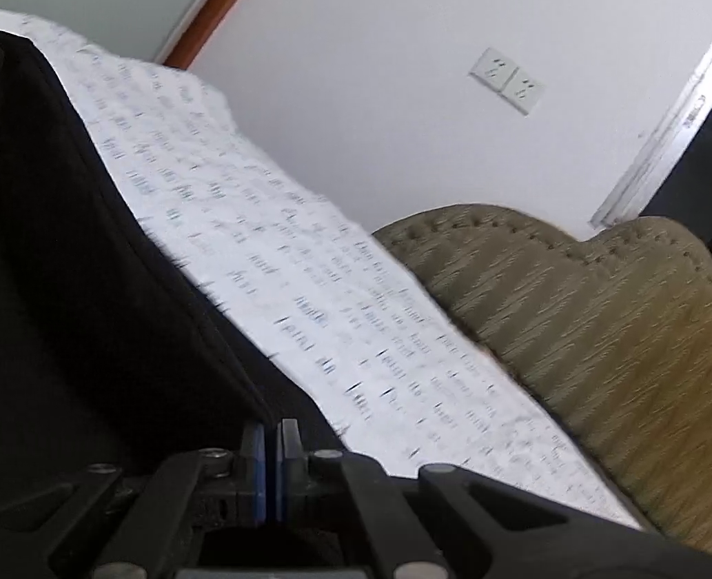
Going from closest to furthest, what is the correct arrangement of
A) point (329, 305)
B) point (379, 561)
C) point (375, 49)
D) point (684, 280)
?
point (379, 561) → point (329, 305) → point (684, 280) → point (375, 49)

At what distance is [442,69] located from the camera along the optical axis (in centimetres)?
113.3

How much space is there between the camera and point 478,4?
1.095 m

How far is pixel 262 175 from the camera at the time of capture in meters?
0.742

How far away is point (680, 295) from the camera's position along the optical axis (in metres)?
0.999

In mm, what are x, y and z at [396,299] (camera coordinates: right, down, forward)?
(56, 13, 698)

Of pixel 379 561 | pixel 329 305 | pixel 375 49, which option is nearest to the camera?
pixel 379 561

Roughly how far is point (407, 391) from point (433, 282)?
2.205ft

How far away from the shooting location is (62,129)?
198 mm

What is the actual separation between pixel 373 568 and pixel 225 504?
0.034m

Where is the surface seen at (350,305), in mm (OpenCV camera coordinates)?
(-6, 17, 560)

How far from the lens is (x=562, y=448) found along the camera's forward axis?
0.706 m

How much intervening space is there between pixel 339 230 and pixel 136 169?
362 millimetres

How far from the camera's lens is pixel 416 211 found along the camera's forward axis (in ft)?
3.857

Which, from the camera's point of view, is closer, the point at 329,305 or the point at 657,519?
the point at 329,305

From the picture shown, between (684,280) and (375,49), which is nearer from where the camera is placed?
(684,280)

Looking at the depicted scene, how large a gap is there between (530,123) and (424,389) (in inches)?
32.68

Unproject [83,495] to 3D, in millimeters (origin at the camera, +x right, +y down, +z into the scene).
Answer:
(-41, 32, 66)

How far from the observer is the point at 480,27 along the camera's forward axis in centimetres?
110.2

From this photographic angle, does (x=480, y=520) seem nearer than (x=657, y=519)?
Yes

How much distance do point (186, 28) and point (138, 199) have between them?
1.062 meters

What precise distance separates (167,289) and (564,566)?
0.486 feet

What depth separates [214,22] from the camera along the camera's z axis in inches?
47.76
